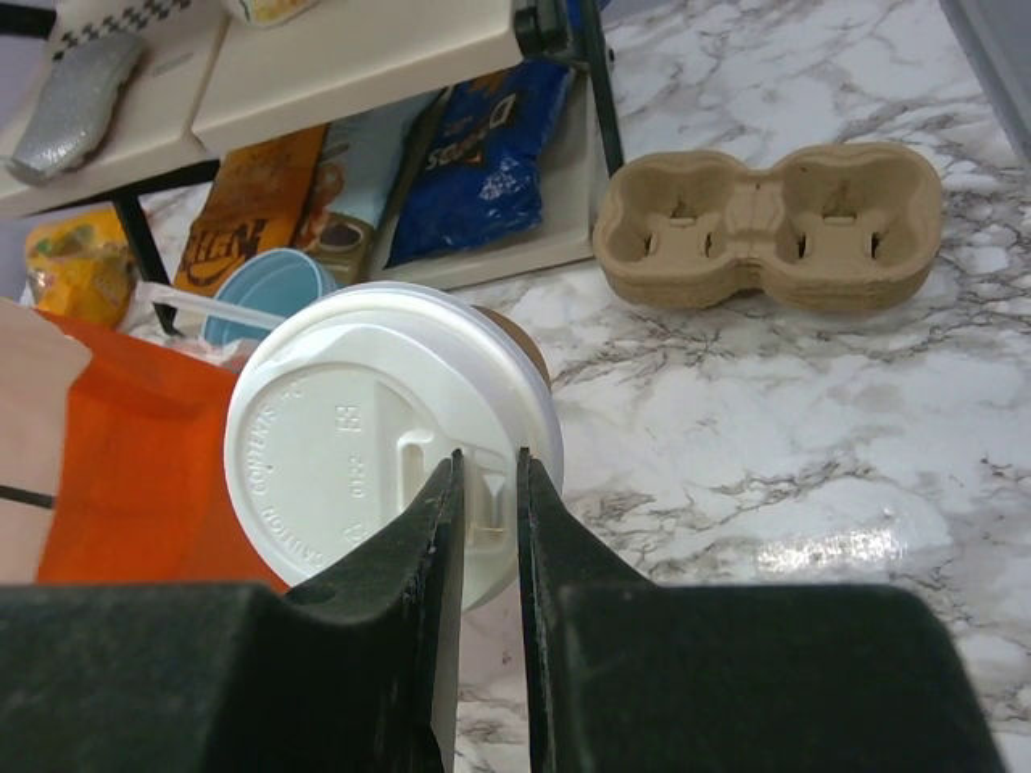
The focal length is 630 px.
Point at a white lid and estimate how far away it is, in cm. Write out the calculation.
Position in the image: (389, 377)
Opposite edges: (227, 419), (561, 462)
Span in pixels = √((561 − 227)² + (462 − 419)²) = 337 px
Real span ≈ 8.4 cm
Depth = focal length × real span / span in pixels = 630 × 8.4 / 337 = 15.7 cm
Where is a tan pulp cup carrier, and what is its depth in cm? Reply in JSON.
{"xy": [832, 229], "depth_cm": 44.0}
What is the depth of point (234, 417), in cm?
15.8
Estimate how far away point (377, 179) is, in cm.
58.6
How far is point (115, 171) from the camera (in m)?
0.451
